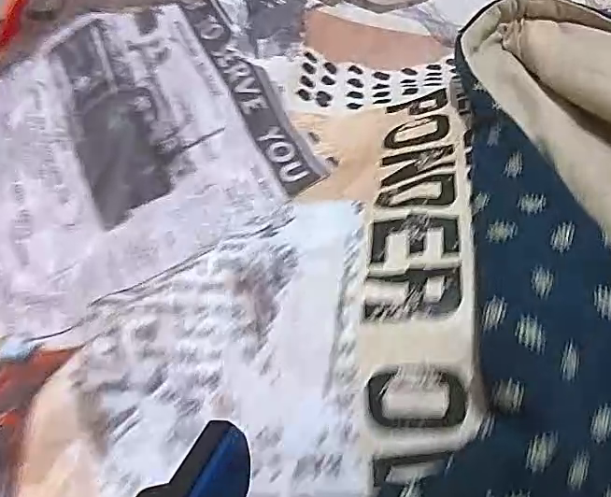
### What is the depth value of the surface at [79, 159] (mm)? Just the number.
357

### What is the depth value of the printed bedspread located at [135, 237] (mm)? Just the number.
333

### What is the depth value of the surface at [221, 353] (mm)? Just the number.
253

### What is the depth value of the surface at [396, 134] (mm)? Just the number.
333

